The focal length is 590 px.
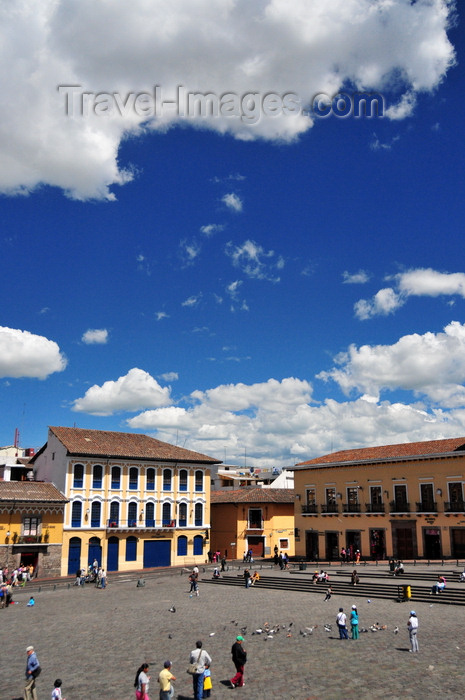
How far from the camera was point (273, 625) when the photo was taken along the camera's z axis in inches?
996

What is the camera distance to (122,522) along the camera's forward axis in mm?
52500

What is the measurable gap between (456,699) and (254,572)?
29729mm

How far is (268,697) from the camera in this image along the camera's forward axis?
52.1ft

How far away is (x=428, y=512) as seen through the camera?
145 ft

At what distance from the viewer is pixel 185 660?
65.4 feet

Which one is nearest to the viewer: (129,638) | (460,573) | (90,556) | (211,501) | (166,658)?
(166,658)

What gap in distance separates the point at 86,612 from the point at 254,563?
2348cm

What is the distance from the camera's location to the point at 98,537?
50.8 m

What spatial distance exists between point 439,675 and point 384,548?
30.7 m

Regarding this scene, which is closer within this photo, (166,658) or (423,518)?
(166,658)

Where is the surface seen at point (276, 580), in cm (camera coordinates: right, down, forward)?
(296, 1549, 3966)

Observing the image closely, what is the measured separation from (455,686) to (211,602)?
19.4m

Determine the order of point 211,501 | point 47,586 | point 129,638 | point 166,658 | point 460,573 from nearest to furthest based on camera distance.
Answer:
point 166,658 < point 129,638 < point 460,573 < point 47,586 < point 211,501

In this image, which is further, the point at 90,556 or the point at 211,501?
the point at 211,501

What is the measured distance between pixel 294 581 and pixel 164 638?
16.7 metres

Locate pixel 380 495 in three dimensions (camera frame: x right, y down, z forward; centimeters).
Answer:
(1198, 1177, 4775)

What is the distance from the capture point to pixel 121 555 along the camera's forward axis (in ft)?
170

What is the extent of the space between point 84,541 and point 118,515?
3834mm

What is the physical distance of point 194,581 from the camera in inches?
1448

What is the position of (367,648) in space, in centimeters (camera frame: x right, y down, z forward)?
(472, 1044, 2064)

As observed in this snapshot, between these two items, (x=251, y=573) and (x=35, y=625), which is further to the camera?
(x=251, y=573)

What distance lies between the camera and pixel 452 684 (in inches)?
642
